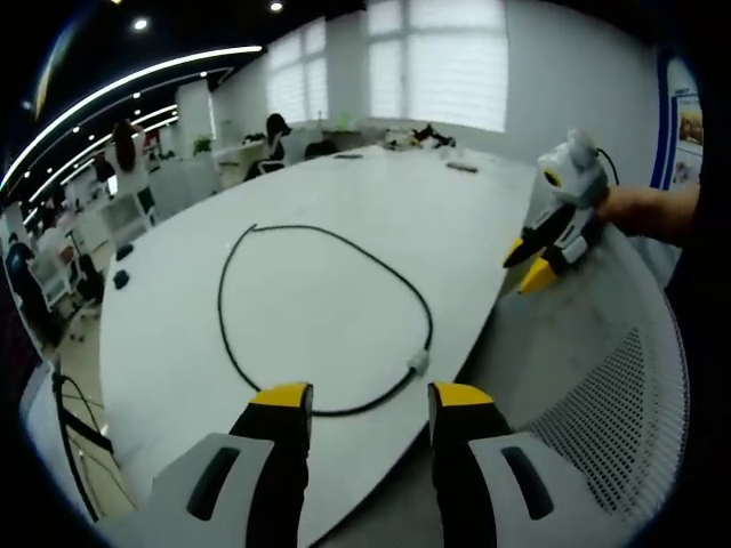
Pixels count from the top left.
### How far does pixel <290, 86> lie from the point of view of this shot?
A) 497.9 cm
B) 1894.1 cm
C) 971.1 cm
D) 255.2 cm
D) 255.2 cm

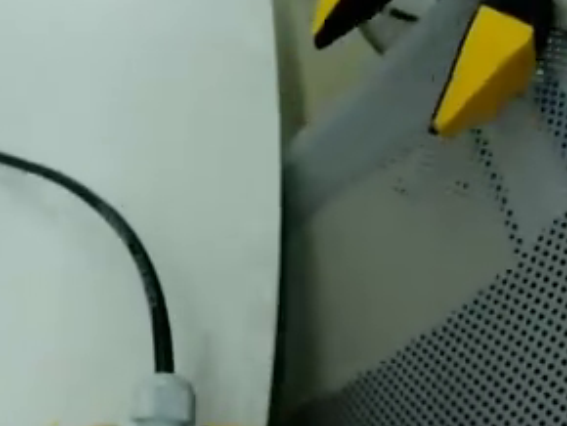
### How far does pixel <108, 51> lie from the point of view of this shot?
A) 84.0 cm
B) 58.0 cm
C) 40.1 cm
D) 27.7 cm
D) 27.7 cm

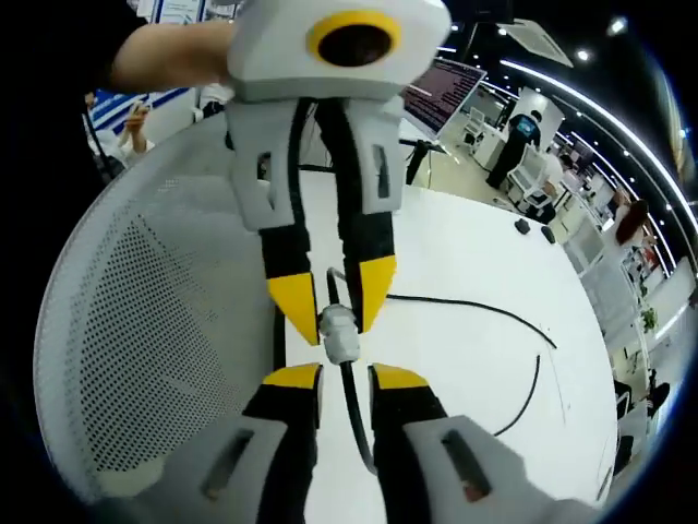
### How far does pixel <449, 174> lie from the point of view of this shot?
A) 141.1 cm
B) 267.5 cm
B) 267.5 cm

